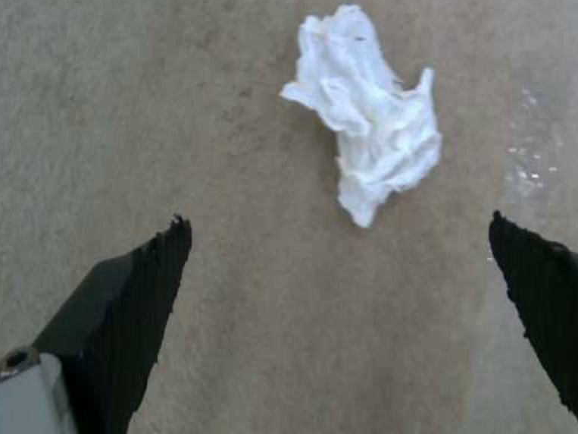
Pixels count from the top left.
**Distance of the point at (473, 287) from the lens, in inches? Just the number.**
10.2

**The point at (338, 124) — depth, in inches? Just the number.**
8.7

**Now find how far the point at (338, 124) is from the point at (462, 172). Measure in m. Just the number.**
0.110

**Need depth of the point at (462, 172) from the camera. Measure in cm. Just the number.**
26.6

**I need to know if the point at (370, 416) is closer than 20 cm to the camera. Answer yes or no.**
No.

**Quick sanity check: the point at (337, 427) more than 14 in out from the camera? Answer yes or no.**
No.

